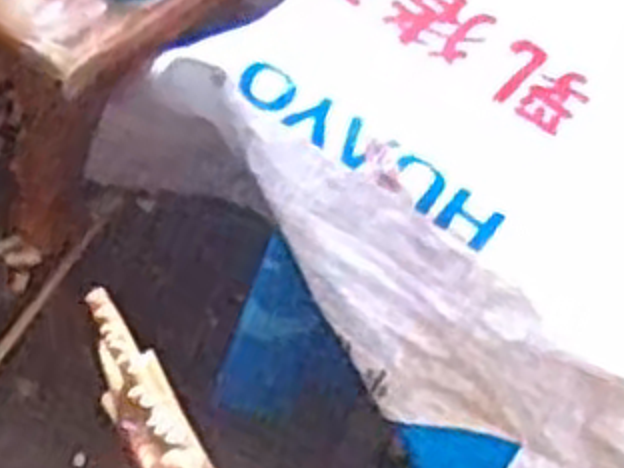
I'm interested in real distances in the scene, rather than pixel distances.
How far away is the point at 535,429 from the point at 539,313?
2.01 inches

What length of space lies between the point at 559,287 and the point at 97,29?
0.901 feet

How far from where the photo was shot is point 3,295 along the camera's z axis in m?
0.88

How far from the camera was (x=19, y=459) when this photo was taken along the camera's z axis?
81.0 centimetres

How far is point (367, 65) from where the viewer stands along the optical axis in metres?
0.65

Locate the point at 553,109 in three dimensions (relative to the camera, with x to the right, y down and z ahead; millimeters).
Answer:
(115, -61, 663)

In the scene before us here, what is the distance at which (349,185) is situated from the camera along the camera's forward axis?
62.0cm

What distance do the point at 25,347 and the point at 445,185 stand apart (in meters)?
0.35

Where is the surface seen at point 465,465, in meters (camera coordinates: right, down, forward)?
(0.068, 0.103, 0.622)

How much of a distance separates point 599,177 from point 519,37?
8.9 centimetres

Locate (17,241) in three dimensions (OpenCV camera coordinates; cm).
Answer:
(-19.7, 0.5, 88.6)

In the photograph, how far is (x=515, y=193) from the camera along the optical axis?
0.62 meters

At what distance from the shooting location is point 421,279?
0.62 meters

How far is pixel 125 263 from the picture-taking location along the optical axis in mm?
896

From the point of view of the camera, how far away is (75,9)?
708mm

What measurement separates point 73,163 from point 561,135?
1.132 feet

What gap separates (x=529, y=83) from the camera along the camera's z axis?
0.67 metres

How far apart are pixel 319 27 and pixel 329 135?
0.215 ft
